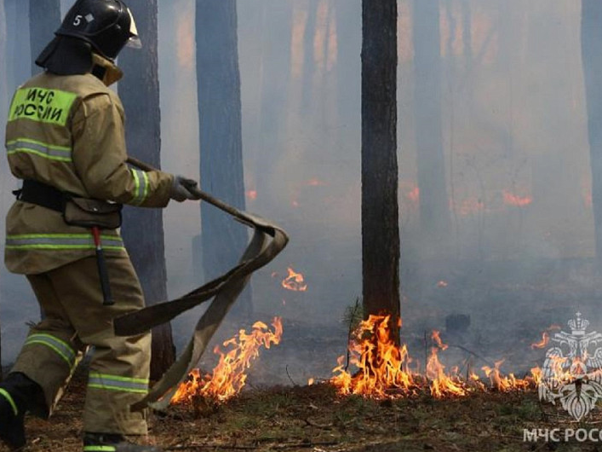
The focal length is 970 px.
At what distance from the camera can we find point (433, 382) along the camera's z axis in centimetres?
700

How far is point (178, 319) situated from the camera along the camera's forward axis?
13512mm

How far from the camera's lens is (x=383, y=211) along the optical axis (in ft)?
24.3

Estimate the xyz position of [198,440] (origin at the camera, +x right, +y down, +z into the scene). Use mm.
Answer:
(-575, 1204, 5427)

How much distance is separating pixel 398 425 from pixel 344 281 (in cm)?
1636

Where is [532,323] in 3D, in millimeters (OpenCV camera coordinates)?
(3345, 1408, 14020)

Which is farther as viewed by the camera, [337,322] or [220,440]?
[337,322]

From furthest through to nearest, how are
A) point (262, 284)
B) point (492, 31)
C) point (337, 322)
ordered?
1. point (492, 31)
2. point (262, 284)
3. point (337, 322)

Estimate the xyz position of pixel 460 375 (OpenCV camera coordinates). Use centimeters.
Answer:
(137, 128, 832)

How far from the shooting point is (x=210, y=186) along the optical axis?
597 inches

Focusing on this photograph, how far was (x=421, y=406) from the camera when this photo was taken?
6.53 metres

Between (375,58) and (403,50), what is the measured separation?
89.6 feet

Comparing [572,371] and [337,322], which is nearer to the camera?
[572,371]

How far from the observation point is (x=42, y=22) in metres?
14.3

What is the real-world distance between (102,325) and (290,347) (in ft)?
24.9

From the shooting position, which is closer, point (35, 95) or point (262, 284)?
point (35, 95)

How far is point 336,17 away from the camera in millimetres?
34725

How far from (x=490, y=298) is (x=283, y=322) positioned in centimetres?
458

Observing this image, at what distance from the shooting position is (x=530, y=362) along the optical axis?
33.5 ft

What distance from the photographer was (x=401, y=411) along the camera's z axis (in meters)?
6.33

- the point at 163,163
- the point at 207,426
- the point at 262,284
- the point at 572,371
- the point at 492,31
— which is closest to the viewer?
the point at 207,426

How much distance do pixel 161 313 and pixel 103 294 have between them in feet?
1.53

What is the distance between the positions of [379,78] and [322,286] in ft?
47.2
